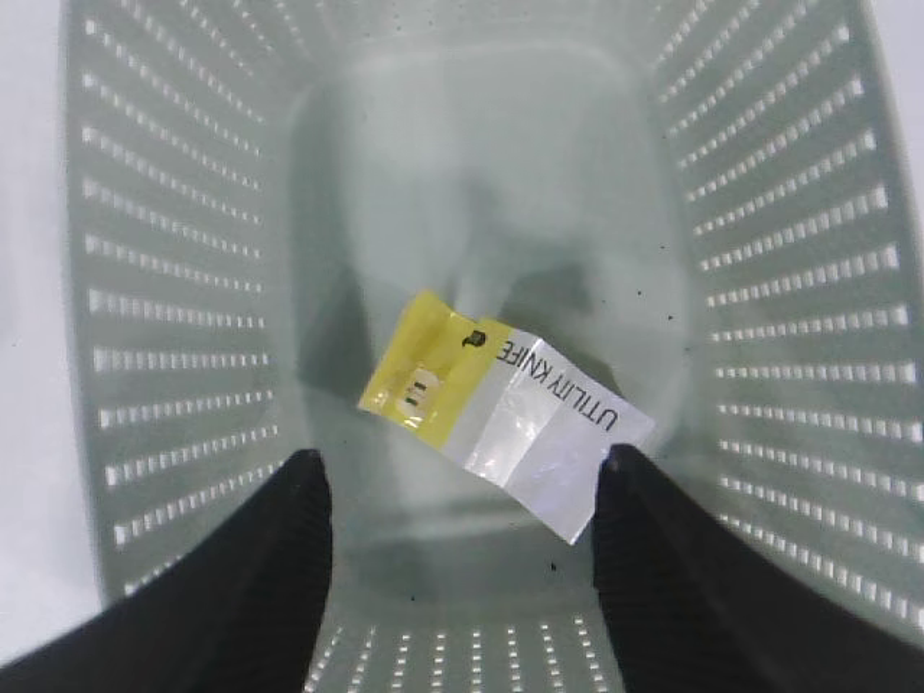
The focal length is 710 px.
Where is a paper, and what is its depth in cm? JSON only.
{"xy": [504, 412], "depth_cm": 18.8}
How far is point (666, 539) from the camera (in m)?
0.087
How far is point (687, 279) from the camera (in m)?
0.211
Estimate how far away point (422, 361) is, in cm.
20.2
